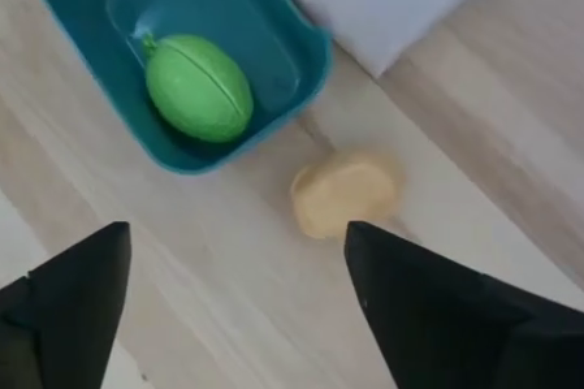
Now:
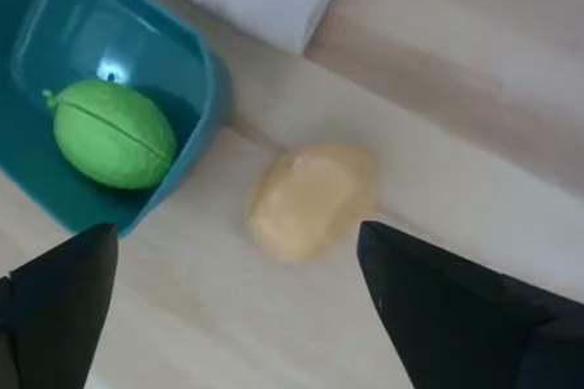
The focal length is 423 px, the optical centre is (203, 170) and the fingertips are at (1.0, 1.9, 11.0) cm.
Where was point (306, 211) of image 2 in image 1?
[346, 201]
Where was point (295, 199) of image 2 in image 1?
[337, 190]
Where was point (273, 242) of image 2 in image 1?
[309, 219]
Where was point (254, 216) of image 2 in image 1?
[301, 194]
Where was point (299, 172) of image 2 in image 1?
[344, 170]
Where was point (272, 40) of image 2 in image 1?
[361, 59]
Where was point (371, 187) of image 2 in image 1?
[397, 198]
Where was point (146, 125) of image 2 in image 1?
[240, 91]
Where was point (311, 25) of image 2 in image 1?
[394, 58]
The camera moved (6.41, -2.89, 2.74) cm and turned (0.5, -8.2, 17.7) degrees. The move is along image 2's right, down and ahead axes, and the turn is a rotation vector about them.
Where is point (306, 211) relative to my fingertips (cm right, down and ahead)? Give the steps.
In image 1: (346, 201)
Lens distortion: small
Corrected for the turn = (346, 201) rotated by (-0.5, 8.2, -17.7) degrees = (420, 149)
Parallax in x = 420 - 306 = 114 px
Pixels from centre = 420 - 203 = 217 px
Depth = (focal length · move right - pixels from centre · move ahead) / parallax = (423 · 6.41 - 217 · 2.74) / 114 = (2711.43 - 594.58) / 114 = 2116.85 / 114 = 18.6 cm
Right of the camera = (x - centre x) · depth / focal length = (306 - 203) · 18.6 / 423 = 4.5 cm
Down from the camera = (y - centre y) · depth / focal length = (211 - 170) · 18.6 / 423 = 1.8 cm
From the fingertips = (right, down, depth) - fingertips = (4.5, 1.8, 18.6) - (1.0, 1.9, 11.0) = (3.5, -0.1, 7.6) cm
Between the fingers? no
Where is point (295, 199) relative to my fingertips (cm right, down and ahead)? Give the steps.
In image 1: (337, 190)
Lens distortion: small
Corrected for the turn = (337, 190) rotated by (-0.5, 8.2, -17.7) degrees = (407, 141)
Parallax in x = 407 - 295 = 112 px
Pixels from centre = 407 - 203 = 204 px
Depth = (focal length · move right - pixels from centre · move ahead) / parallax = (423 · 6.41 - 204 · 2.74) / 112 = (2711.43 - 558.96) / 112 = 2152.47 / 112 = 19.2 cm
Right of the camera = (x - centre x) · depth / focal length = (295 - 203) · 19.2 / 423 = 4.2 cm
Down from the camera = (y - centre y) · depth / focal length = (199 - 170) · 19.2 / 423 = 1.3 cm
From the fingertips = (right, down, depth) - fingertips = (4.2, 1.3, 19.2) - (1.0, 1.9, 11.0) = (3.2, -0.6, 8.2) cm
Between the fingers? no
